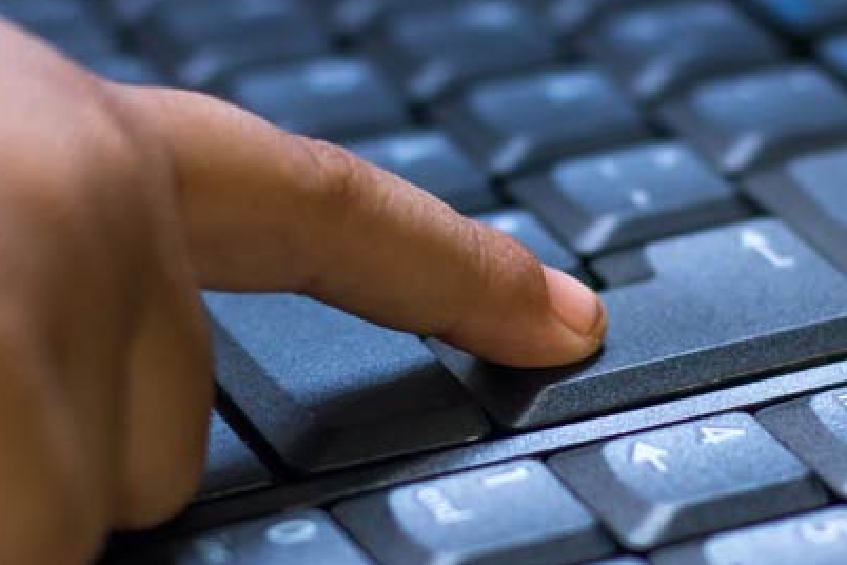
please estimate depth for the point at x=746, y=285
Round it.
About 31 cm.

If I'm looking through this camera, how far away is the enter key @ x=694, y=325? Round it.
31 cm or so.

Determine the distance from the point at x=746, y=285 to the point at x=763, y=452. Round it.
Just about 3 cm.

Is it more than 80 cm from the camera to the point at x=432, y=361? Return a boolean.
false

